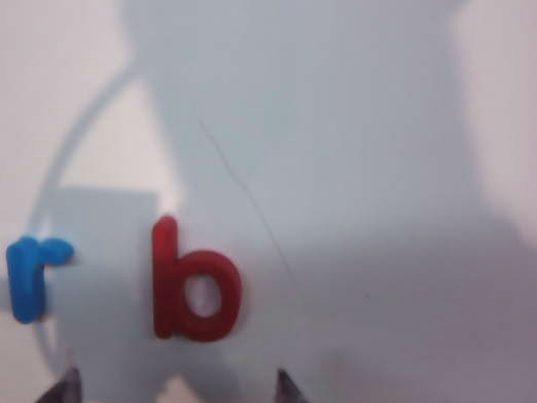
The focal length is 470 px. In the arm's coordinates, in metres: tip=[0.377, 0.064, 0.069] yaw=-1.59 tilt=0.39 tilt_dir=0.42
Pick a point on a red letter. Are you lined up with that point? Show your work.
Red letter: pixel (174, 314)
Going straight down, the gripper lands at: (207, 315)
Offset right in the image ~ -0.009 m
Offset up in the image ~ 0.000 m
Image right, in the arm's axes = (cos(yaw), sin(yaw)) = (cos(-1.59), sin(-1.59)) = (-0.019, -1.000)
Image up, in the arm's axes = (-sin(yaw), cos(yaw)) = (1.000, -0.019)
Move = offset right * image right + offset up * image up = -0.009 * (-0.019, -1.000) + 0.000 * (1.000, -0.019) = (0.000, 0.009) m
Target = tip + move = (0.377, 0.064) + (0.000, 0.009) = (0.377, 0.073) m
Length of the move = sqrt(0.000**2 + 0.009**2) = 0.009 m
Lined up (within 0.02 m)? 0.009 < 0.02, so yes
